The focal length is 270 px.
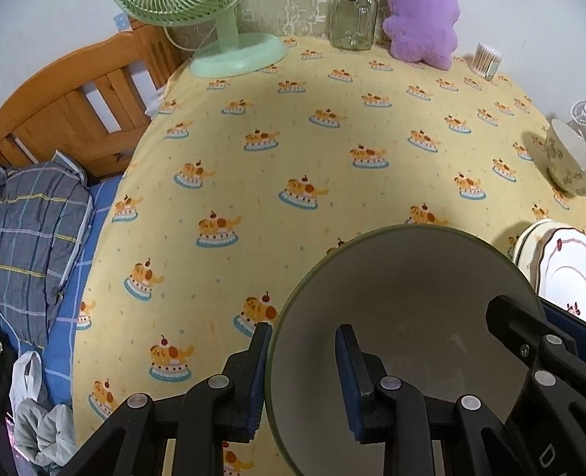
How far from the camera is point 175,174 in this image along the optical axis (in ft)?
0.879

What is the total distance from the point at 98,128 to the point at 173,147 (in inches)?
22.51

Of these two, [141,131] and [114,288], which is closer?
[114,288]

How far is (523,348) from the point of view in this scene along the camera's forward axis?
6.8 cm

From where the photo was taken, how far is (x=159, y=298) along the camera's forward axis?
0.205m

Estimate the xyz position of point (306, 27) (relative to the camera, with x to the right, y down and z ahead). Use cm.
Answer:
(2.3, -43.6, 43.5)

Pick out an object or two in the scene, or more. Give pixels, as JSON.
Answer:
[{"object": "cotton swab holder", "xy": [488, 60]}, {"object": "green fan", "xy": [211, 5]}, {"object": "small floral bowl", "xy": [569, 164]}, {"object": "purple plush toy", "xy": [421, 13]}, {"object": "glass jar", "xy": [353, 13]}]

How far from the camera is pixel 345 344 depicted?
0.098m

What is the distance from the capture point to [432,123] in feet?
0.973

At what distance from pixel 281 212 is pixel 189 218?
0.086 meters

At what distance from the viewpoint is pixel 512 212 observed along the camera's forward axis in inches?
9.03

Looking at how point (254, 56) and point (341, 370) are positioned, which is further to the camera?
point (254, 56)

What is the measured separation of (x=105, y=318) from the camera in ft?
0.646

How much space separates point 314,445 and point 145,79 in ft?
2.374

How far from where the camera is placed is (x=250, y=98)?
1.076ft

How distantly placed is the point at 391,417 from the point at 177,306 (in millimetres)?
187

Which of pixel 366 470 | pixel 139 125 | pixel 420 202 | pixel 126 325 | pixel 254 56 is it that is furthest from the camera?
pixel 139 125

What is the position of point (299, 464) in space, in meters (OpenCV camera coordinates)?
(0.001, 0.081, 0.072)
